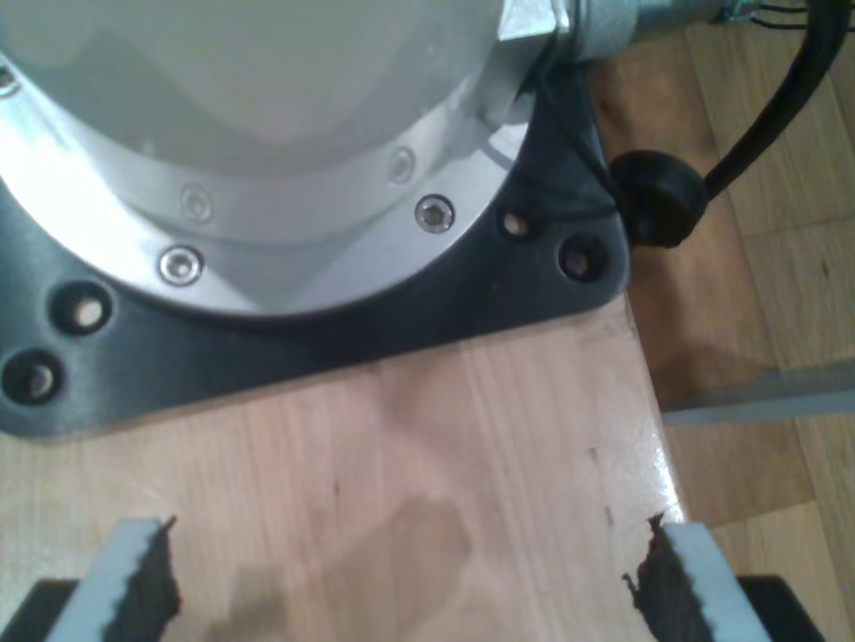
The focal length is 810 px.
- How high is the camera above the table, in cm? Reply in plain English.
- The camera is 18.3 cm above the table.
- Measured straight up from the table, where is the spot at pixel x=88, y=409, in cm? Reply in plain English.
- The spot at pixel x=88, y=409 is 0.0 cm above the table.
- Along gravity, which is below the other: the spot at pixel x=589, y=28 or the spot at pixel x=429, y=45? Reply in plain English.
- Of the spot at pixel x=589, y=28 and the spot at pixel x=429, y=45, the spot at pixel x=589, y=28 is lower.
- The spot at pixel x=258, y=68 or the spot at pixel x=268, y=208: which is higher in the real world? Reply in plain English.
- The one that's higher is the spot at pixel x=258, y=68.
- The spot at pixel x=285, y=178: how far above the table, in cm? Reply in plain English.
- Measured up from the table, the spot at pixel x=285, y=178 is at 3.9 cm.
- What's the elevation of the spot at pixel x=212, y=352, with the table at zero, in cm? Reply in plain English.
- The spot at pixel x=212, y=352 is 0.0 cm above the table.
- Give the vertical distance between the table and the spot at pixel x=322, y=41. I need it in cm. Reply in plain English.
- The spot at pixel x=322, y=41 is 7.6 cm above the table.
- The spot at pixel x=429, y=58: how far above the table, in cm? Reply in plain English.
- Measured up from the table, the spot at pixel x=429, y=58 is at 6.2 cm.
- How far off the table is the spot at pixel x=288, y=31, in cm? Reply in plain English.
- The spot at pixel x=288, y=31 is 7.9 cm above the table.
